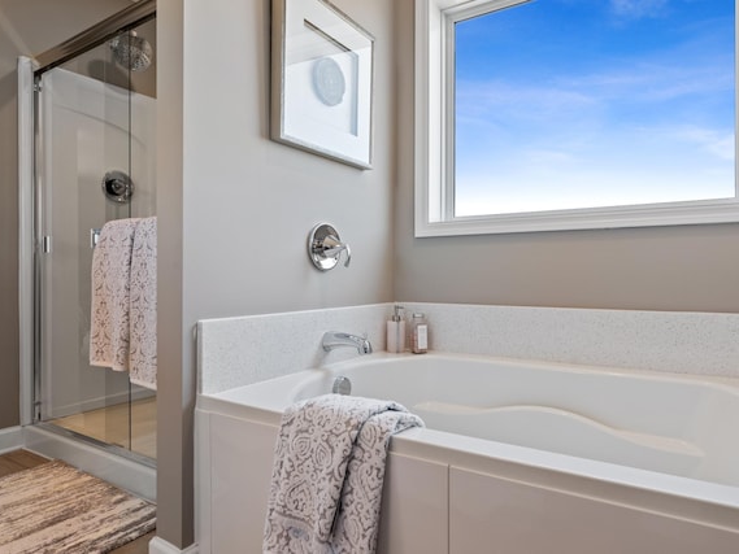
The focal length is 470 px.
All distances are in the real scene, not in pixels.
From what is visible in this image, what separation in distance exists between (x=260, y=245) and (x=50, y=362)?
5.66 feet

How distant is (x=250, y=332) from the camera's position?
56.9 inches

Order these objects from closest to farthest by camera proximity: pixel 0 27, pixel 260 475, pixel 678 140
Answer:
1. pixel 260 475
2. pixel 678 140
3. pixel 0 27

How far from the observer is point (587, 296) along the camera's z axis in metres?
1.72

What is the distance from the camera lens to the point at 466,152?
2174 millimetres

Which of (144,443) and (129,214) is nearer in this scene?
(144,443)

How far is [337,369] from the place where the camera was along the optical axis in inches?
65.0

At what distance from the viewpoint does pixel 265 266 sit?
153cm

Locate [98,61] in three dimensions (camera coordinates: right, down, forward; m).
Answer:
(-1.35, -1.07, 2.36)

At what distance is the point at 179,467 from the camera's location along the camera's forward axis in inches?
51.2

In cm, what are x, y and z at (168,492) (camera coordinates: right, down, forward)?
(-57, 61, 133)

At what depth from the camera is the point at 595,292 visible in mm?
1710

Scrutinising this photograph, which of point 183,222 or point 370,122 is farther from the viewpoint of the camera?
point 370,122

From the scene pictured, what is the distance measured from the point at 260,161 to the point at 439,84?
1.08 m

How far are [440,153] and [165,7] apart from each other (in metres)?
1.27

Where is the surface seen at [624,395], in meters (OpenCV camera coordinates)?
(0.85, 0.39, 1.52)

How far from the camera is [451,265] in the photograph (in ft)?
6.70

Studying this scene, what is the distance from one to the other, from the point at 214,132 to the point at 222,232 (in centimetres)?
29

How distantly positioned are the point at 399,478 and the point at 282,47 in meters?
1.35

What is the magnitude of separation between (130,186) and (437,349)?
1700 millimetres

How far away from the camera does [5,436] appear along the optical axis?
2.39 metres

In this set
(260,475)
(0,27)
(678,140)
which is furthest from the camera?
(0,27)

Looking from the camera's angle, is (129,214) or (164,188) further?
(129,214)
